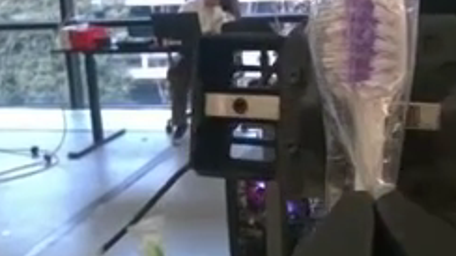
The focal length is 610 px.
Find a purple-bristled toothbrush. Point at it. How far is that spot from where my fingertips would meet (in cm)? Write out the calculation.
Where the fingertips would meet: pixel (375, 214), depth ≈ 11.0 cm
Purple-bristled toothbrush: pixel (359, 17), depth ≈ 11.9 cm
Ahead = object depth - fingertip depth = 11.9 - 11.0 = 0.9 cm
Right of the fingertips ≈ -0.2 cm
Down from the fingertips ≈ -3.7 cm
Distance = √(ahead² + right² + down²) = √(0.9² + (-0.2)² + (-3.7)²) = 3.8 cm
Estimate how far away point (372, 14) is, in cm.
11.8
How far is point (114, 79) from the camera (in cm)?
452.6
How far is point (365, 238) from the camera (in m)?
0.084
